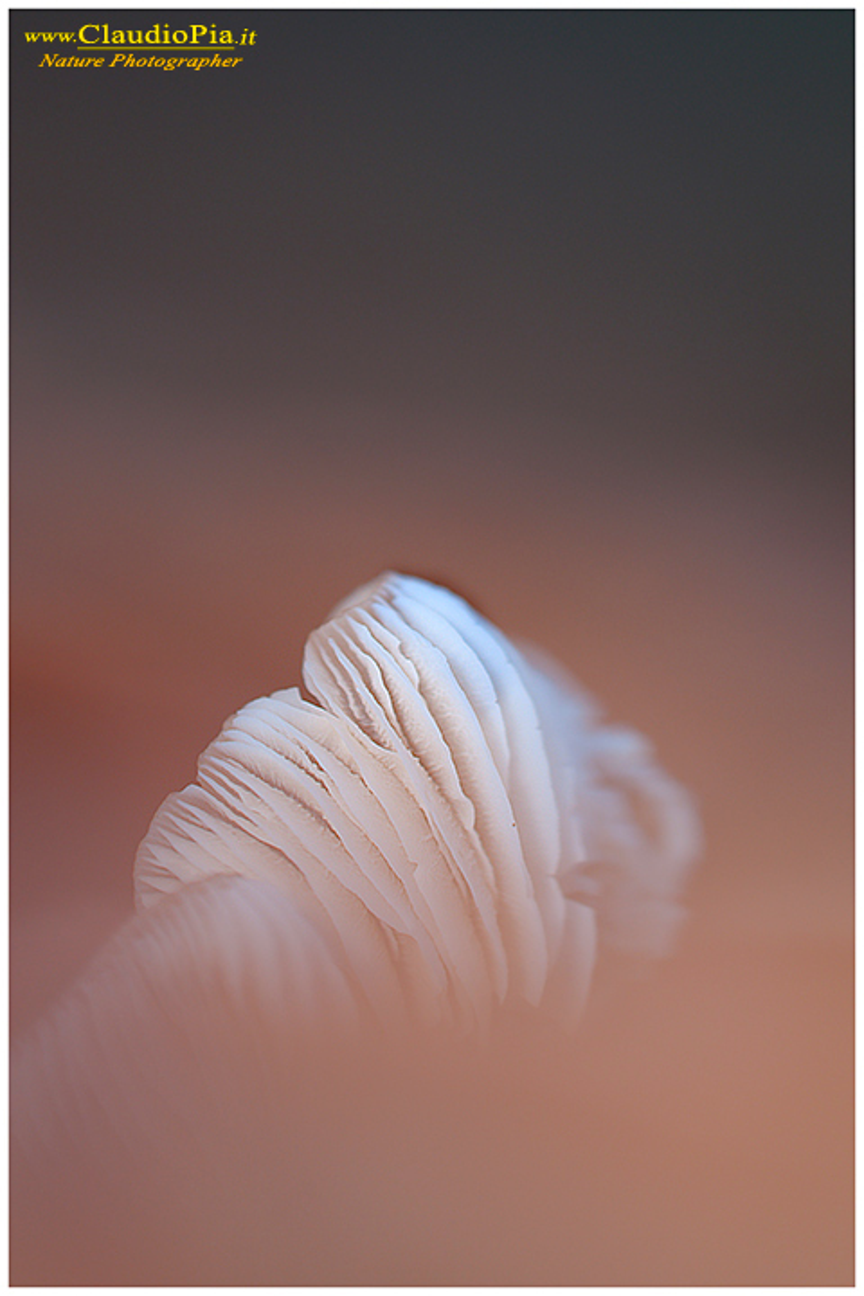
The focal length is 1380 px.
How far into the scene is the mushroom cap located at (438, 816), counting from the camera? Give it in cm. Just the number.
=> 6.7
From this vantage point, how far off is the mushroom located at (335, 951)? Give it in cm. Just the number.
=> 6.7
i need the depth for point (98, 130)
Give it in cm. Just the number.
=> 6.9
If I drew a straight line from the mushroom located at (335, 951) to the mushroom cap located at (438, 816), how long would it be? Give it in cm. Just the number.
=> 0.8
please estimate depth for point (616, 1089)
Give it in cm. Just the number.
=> 6.7
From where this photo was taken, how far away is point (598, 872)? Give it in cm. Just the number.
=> 6.7
